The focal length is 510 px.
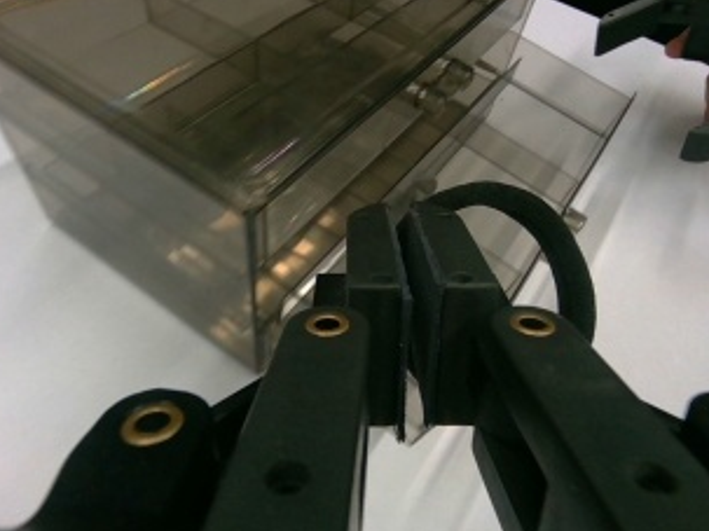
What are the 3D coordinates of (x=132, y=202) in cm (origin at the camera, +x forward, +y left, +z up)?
(17.7, 7.7, 2.2)

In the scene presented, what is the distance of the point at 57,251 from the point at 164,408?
8.48 inches

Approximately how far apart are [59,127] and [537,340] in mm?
167

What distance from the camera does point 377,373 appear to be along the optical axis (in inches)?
3.39

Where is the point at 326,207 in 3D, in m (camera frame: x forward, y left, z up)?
(0.183, 0.010, 0.021)

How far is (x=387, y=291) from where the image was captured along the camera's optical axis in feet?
0.27

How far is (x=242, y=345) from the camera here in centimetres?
20.5

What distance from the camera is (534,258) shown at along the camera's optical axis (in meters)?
0.26

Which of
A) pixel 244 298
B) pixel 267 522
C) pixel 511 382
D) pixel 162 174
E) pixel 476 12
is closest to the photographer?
pixel 267 522

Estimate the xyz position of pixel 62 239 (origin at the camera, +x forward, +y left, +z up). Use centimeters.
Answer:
(24.7, 14.1, 1.2)

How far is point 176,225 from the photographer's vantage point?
168mm

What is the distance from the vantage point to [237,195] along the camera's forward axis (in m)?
0.14

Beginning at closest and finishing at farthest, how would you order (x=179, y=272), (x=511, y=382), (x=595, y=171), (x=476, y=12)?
(x=511, y=382), (x=179, y=272), (x=476, y=12), (x=595, y=171)

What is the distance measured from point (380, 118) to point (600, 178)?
20.4 cm

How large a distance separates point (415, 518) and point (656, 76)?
397 millimetres

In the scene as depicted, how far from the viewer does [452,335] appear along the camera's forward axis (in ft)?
0.28

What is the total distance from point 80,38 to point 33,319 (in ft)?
0.39

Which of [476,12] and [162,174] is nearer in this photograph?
[162,174]

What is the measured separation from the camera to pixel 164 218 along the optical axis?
17.0 centimetres

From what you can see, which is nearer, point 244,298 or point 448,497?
point 244,298

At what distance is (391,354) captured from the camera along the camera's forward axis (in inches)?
3.38

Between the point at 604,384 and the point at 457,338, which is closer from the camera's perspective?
the point at 604,384

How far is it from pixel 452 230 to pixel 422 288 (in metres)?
0.02
